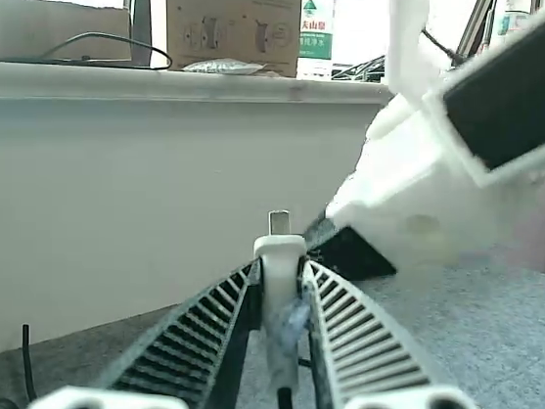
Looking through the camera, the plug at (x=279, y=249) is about 131 mm away.
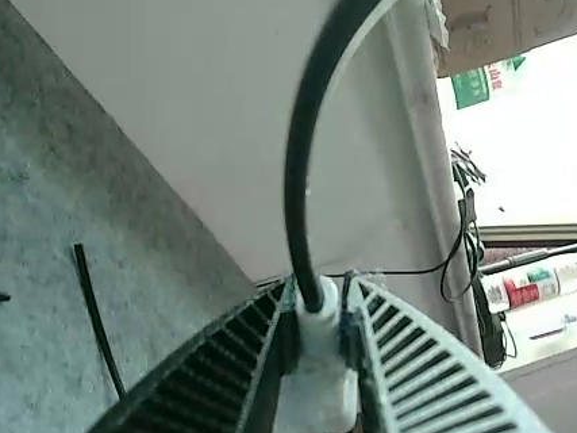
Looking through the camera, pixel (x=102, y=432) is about 86 mm away.
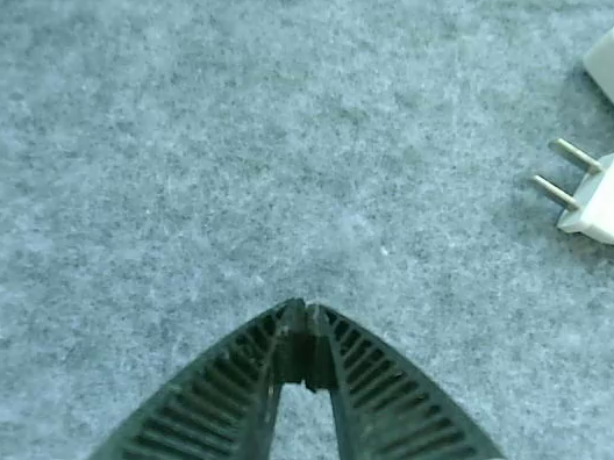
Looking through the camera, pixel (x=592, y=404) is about 138 mm away.
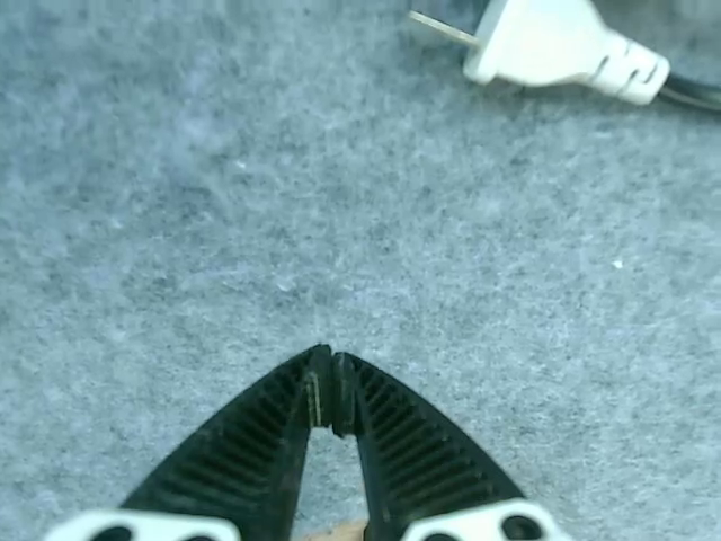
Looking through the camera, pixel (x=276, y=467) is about 89 mm away.
